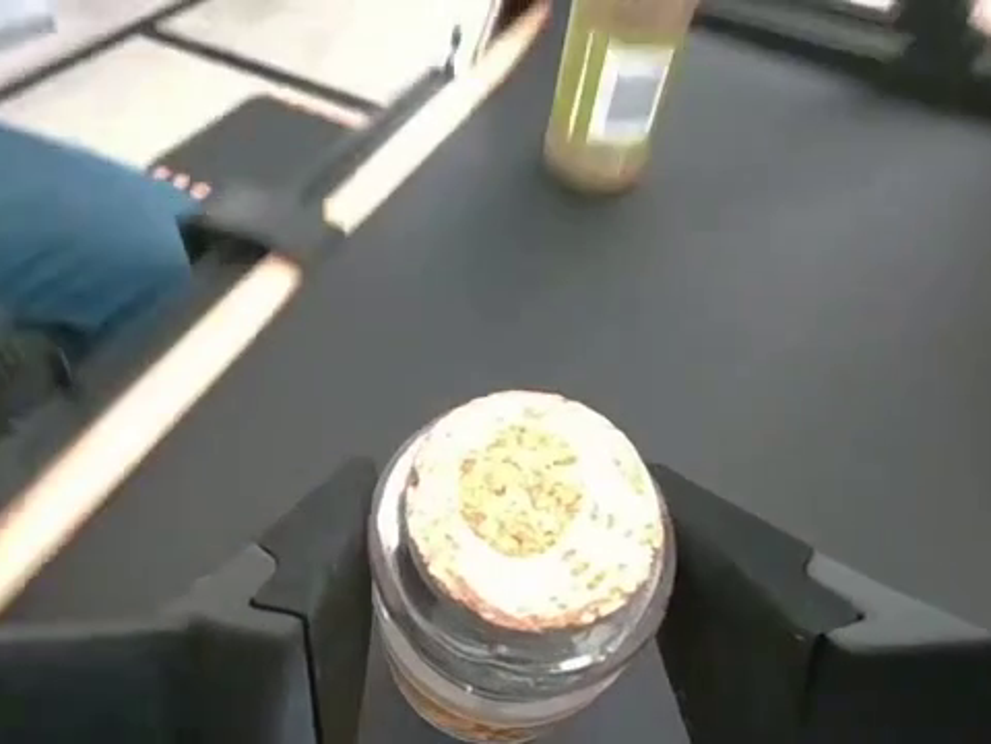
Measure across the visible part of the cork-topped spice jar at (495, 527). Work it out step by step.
Real span ≈ 3.8 cm
Opposite edges: (439, 419), (588, 703)
Apparent span = sqrt((588 - 439)^2 + (703 - 419)^2) = 321 px
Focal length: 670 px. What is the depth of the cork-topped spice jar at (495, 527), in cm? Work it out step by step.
Distance = focal length * real span / apparent span = 670 * 3.8 / 321 = 7.9 cm
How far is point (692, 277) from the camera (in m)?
0.252
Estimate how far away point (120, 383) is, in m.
0.204
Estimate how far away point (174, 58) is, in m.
1.966
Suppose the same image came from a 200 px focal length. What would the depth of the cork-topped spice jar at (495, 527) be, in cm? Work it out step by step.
Distance = focal length * real span / apparent span = 200 * 3.8 / 321 = 2.4 cm
